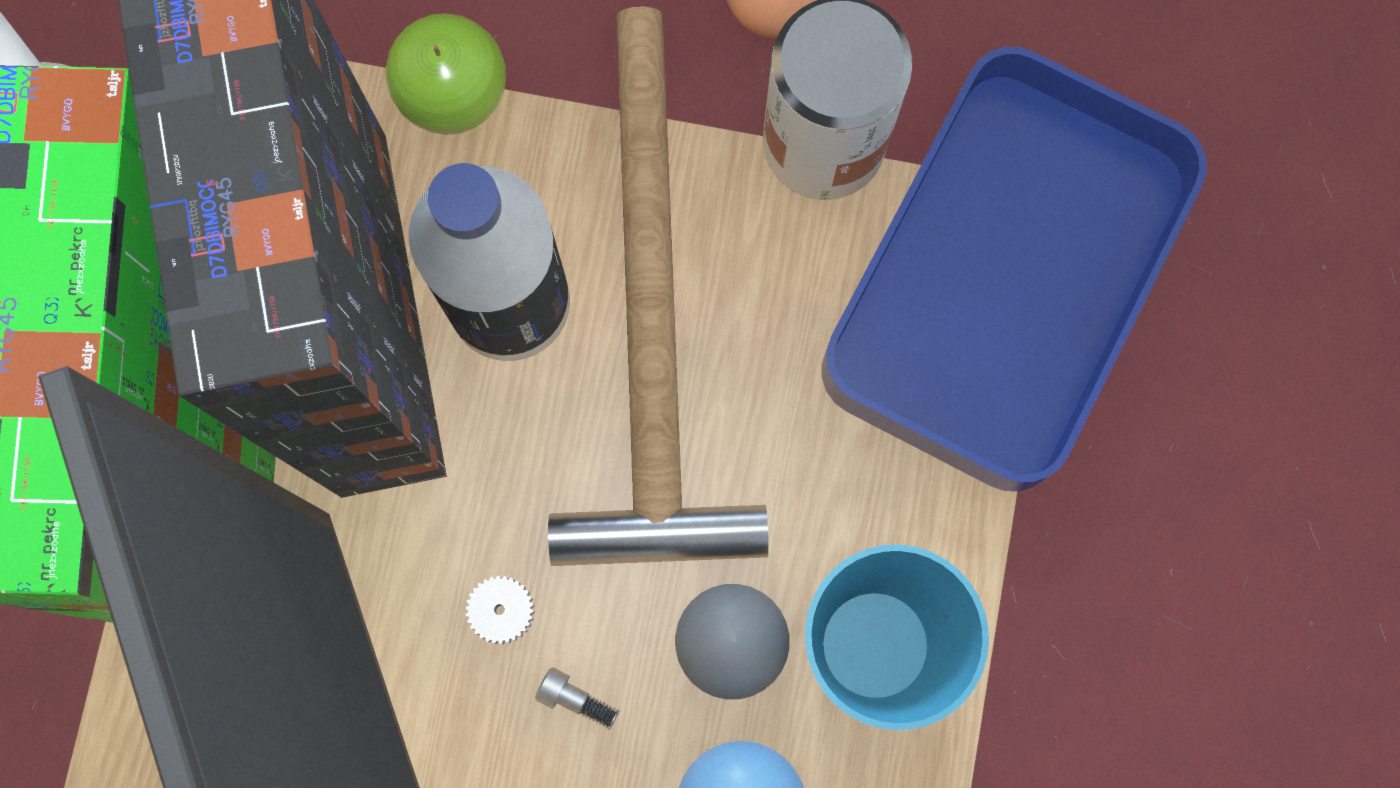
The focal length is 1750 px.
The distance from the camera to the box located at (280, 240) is 62.9 cm.
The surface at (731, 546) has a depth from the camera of 87.7 cm.
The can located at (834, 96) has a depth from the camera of 81.8 cm.
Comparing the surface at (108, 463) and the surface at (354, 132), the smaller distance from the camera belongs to the surface at (108, 463).
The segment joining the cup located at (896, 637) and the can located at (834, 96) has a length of 27.5 cm.
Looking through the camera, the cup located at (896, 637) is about 88.9 cm away.
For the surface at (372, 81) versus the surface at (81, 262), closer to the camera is the surface at (81, 262).
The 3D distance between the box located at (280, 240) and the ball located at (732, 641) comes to 31.7 cm.
